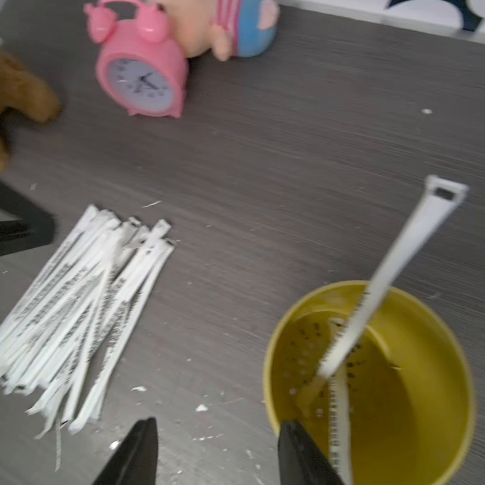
Distance check: which is closer to the gripper's fingertips, the striped plush doll or the yellow cup?
The yellow cup.
With respect to the picture, does the pink alarm clock head down or up to reach the yellow cup?
Down.
State which side of the image the pink alarm clock should be moved toward to align with the gripper.
Right.
to bring the yellow cup to the pink alarm clock, closer to camera or farther from camera?
Farther.
